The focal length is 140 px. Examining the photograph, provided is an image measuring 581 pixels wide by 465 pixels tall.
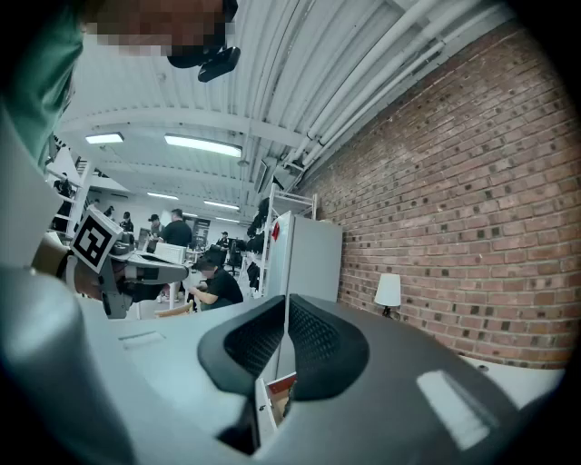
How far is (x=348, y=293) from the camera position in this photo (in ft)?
3.54

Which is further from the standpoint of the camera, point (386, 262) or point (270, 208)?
point (270, 208)

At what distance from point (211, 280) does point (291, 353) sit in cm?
130.8

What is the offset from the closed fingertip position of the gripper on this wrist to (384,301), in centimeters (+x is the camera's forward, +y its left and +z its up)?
(51.5, -55.5, -35.9)

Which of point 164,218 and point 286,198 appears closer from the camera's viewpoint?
point 286,198

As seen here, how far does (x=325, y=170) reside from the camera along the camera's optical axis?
5.777 ft

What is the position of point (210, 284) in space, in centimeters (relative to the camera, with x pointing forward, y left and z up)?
(151.4, 96.1, -69.9)

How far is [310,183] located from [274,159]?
0.78 metres

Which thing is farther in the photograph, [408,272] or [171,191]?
[171,191]

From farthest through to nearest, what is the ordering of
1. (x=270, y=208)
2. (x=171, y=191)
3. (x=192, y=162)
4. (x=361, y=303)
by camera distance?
(x=171, y=191) → (x=192, y=162) → (x=270, y=208) → (x=361, y=303)

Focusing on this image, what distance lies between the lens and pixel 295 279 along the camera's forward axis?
3.258 feet

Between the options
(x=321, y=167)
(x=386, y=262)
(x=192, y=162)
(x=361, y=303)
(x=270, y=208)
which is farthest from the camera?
(x=192, y=162)

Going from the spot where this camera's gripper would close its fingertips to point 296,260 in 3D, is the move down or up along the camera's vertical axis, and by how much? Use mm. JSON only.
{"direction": "down", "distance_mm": 183}

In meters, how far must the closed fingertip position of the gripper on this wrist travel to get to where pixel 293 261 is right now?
0.92

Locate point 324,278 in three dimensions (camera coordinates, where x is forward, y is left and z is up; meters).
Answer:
(1.078, -0.311, -0.411)

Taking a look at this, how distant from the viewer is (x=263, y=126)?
62.15 inches

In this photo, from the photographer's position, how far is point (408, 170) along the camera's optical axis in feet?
2.31

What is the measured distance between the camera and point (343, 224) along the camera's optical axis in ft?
4.26

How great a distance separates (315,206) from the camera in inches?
68.03

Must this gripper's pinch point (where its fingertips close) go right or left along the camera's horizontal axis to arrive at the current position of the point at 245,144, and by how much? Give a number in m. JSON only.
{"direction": "left", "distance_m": 0.597}

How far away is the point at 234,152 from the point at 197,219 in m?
3.29

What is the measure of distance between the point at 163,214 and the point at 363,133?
6.70m

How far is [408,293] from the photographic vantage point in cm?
60.7

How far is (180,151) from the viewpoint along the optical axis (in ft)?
7.20

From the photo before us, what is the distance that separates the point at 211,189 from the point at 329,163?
3586 mm

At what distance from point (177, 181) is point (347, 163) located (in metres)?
4.46

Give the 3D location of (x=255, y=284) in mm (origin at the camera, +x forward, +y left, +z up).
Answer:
(1389, 338, -599)
